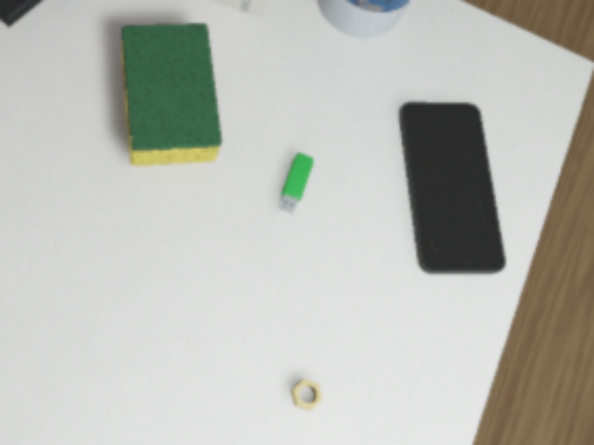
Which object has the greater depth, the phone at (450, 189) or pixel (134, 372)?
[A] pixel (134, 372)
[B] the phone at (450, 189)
[B]

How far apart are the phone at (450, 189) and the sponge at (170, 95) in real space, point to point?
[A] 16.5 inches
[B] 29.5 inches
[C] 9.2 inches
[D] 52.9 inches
[C]

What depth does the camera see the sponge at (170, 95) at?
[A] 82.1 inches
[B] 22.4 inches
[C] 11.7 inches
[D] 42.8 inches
[B]

